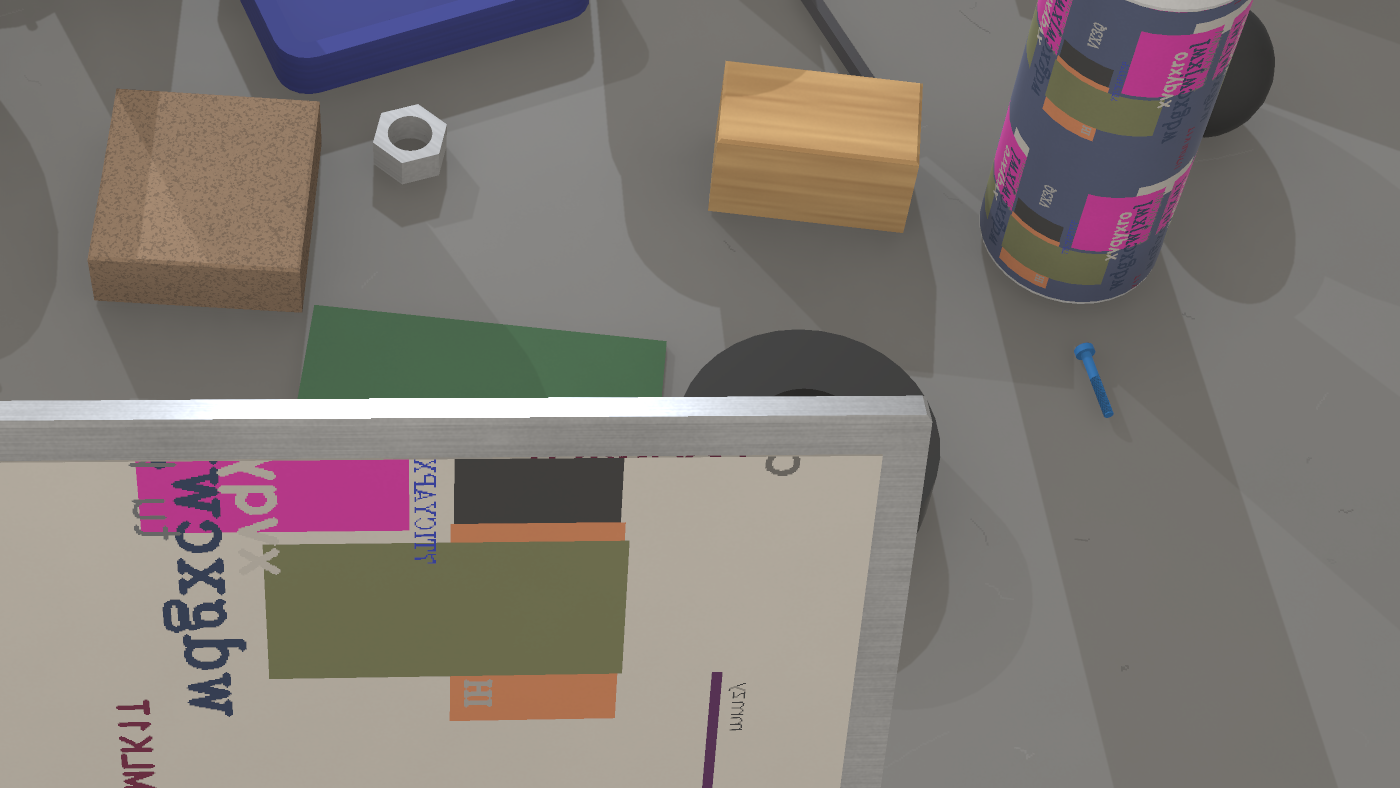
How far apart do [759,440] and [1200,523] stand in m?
0.255

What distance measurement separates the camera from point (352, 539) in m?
0.544

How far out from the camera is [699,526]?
549 mm

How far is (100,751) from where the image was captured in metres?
0.573

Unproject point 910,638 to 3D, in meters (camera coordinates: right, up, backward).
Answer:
(0.055, -0.064, -0.731)

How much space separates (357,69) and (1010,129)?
0.195 meters

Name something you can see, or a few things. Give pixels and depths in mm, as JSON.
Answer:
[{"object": "box", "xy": [206, 201], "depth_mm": 765}, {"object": "bolt", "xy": [1094, 376], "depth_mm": 777}]

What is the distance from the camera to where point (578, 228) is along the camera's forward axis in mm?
796

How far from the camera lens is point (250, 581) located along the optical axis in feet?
1.798

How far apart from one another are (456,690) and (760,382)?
0.200m

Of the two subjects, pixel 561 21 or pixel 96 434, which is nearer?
pixel 96 434

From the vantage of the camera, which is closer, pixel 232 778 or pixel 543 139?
pixel 232 778

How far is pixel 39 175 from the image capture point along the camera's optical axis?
79.1 cm

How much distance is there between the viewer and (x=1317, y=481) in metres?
0.769

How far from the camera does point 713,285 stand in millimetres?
789

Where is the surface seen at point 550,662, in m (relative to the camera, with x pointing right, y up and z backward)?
(-0.031, -0.055, -0.568)

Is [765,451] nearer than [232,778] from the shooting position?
Yes

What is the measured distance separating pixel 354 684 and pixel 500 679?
30mm
